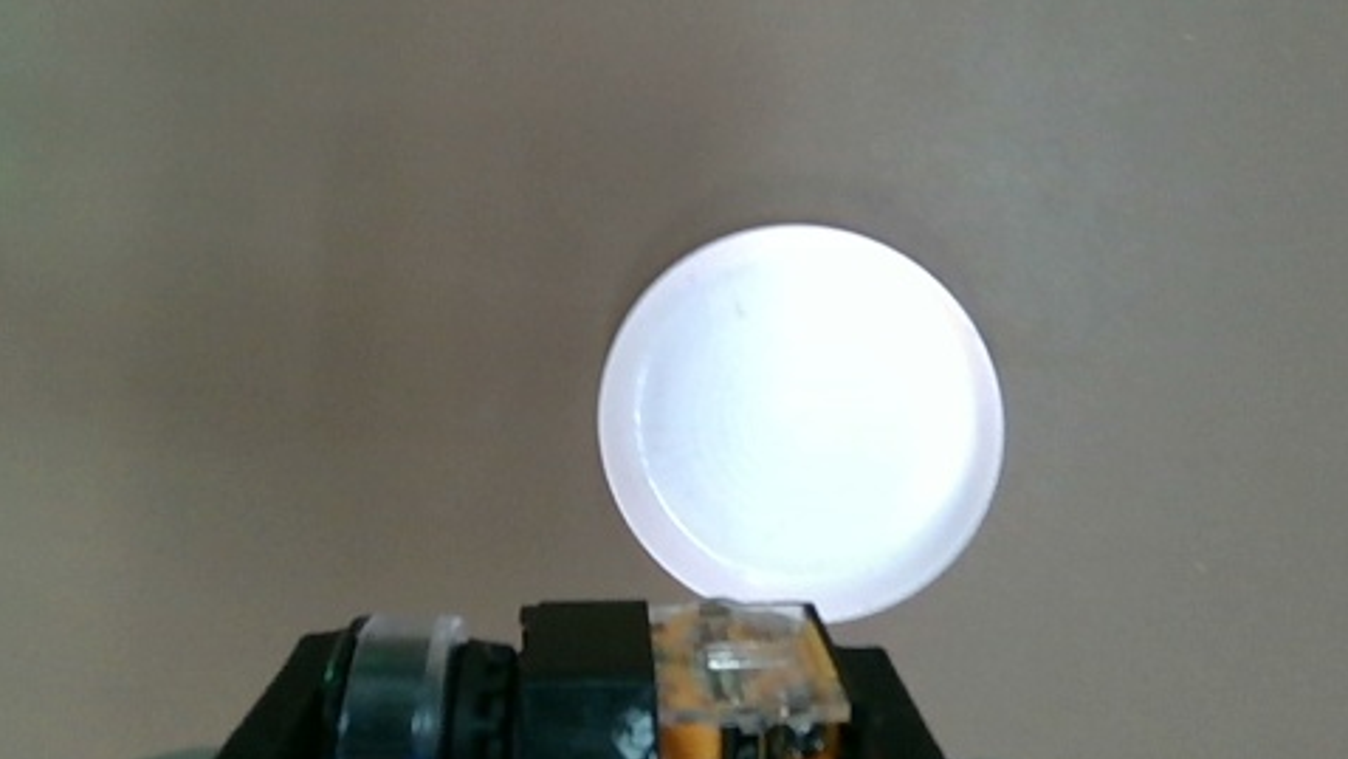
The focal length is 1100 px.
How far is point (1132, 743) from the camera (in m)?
0.51
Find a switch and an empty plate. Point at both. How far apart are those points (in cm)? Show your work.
Switch: at (678, 757), depth ≈ 13.2 cm
Empty plate: at (802, 424), depth ≈ 51.7 cm
Offset in the image plane ≈ 5.9 cm
Depth offset = 51.7 - 13.2 = 38.5 cm
Total distance = sqrt(offset in the image plane^2 + depth offset^2) = sqrt(5.9^2 + 38.5^2) = 38.9 cm
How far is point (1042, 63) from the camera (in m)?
0.50
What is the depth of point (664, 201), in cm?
52.5
